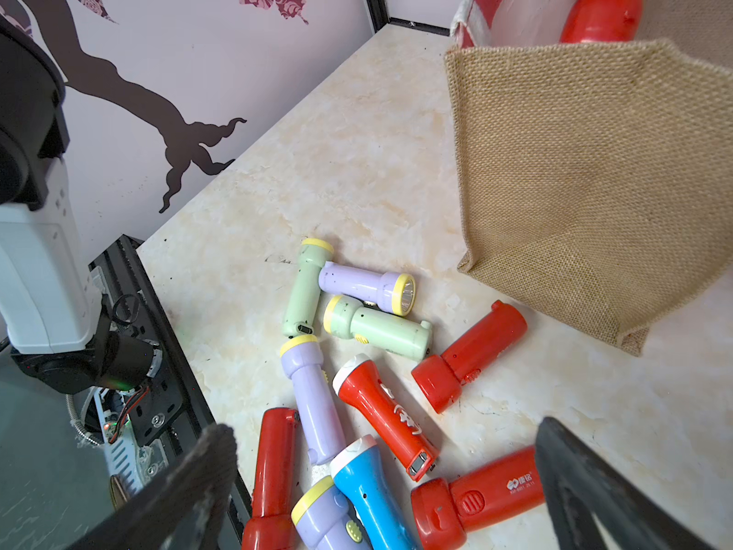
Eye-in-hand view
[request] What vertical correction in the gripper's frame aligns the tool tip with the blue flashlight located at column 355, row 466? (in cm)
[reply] Down: 18.3 centimetres.
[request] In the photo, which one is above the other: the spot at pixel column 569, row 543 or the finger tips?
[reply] The finger tips.
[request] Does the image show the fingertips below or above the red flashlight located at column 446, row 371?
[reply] Below.
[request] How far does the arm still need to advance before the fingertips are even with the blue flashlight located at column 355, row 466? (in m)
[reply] About 0.107 metres.
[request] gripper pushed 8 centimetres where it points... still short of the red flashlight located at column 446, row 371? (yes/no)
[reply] Yes.
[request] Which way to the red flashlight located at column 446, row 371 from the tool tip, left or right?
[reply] Right.
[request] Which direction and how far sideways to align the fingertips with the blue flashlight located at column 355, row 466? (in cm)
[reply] Left: 2.8 centimetres.
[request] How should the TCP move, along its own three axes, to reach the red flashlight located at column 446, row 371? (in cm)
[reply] Right: 5.7 centimetres, down: 12.7 centimetres, forward: 15.8 centimetres.
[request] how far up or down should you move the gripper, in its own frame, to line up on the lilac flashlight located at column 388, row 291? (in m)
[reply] Down: 0.091 metres.
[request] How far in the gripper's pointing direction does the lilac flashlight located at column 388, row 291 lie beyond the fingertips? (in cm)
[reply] About 23.5 centimetres.
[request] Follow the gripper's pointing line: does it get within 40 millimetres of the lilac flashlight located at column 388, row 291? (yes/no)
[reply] No.
